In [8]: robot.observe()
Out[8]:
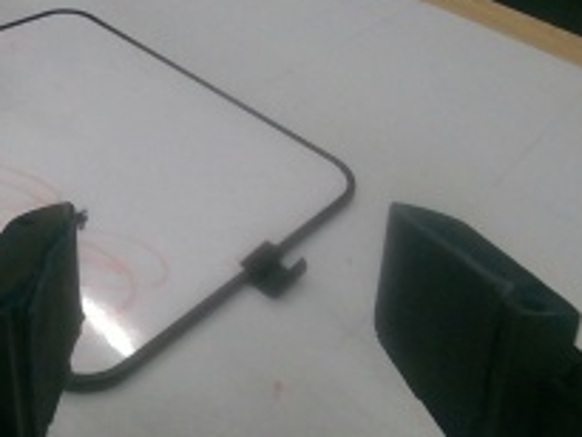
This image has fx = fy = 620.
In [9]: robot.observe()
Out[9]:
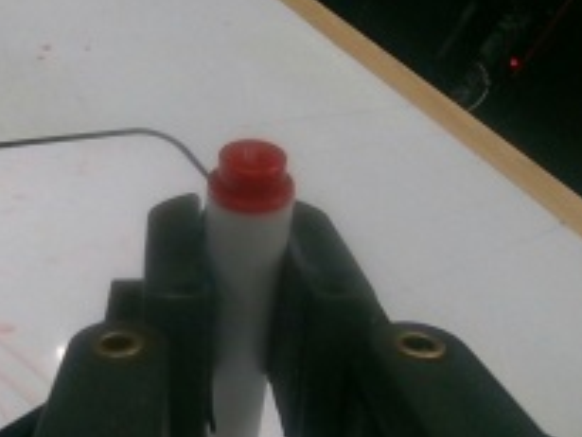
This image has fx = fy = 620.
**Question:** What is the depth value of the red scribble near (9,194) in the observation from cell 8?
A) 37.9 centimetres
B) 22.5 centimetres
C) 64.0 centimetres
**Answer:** B

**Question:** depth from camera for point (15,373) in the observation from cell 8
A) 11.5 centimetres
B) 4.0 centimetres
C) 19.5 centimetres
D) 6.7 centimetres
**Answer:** D

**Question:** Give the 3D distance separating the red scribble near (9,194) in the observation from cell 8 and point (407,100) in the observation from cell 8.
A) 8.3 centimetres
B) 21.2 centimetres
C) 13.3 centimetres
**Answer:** B

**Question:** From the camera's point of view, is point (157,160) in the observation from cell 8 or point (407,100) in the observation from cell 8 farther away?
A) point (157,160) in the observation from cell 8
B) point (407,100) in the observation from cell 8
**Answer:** B

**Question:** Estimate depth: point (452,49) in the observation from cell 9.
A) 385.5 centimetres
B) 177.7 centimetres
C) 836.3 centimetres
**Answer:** B

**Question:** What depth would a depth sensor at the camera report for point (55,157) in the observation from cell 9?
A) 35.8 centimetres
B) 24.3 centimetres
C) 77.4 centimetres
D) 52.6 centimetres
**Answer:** B

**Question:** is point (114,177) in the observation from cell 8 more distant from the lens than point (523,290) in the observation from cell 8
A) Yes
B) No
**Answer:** A

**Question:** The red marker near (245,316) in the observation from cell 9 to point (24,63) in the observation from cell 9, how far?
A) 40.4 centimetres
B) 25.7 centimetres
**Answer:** B

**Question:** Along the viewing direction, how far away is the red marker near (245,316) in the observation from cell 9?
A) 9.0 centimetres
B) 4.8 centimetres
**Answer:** A

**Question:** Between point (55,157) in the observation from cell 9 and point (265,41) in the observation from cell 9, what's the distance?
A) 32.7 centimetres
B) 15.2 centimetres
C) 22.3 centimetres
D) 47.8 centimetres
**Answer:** C

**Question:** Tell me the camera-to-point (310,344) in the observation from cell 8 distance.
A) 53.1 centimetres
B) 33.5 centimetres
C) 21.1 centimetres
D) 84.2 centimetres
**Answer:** C

